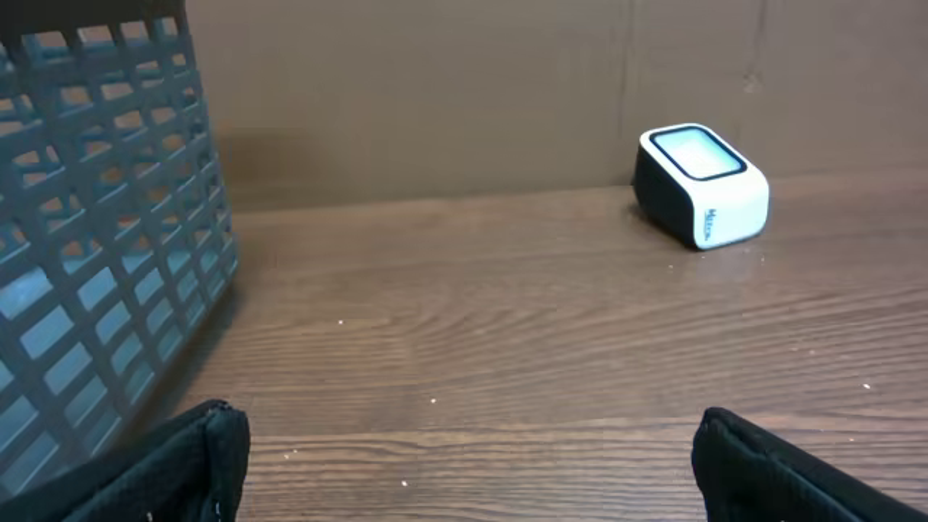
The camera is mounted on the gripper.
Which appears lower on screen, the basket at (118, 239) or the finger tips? the finger tips
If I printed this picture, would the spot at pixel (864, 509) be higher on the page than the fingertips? no
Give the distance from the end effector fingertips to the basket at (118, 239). about 0.266m
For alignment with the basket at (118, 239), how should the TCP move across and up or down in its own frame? left 0.198m, down 0.034m
